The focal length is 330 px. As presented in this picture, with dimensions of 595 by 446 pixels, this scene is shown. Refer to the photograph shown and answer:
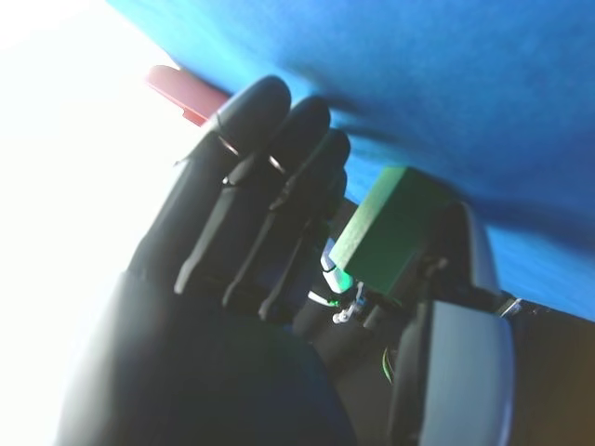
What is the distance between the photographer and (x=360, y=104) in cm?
9.7

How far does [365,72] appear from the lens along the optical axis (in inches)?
2.99

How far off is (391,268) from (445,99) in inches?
3.07

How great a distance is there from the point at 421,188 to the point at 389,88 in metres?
0.052

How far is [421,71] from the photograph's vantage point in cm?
6.2

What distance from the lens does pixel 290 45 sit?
0.083 meters

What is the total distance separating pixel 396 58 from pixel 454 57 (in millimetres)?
14

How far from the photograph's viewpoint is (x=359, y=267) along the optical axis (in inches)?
5.24

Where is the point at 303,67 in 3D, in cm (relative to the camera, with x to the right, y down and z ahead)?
(0.0, -5.5, 9.3)

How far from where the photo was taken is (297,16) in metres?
0.067

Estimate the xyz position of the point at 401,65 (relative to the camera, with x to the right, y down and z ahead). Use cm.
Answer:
(2.0, -3.9, 6.4)

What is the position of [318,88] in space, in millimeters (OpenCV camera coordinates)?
(5, -54, 104)

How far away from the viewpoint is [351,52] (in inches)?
2.76

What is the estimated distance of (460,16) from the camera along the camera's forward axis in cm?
4.4

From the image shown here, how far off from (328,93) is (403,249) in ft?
0.218

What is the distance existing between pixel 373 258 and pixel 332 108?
60mm

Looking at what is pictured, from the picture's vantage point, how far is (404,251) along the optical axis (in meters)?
0.132

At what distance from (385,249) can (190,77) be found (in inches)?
6.95
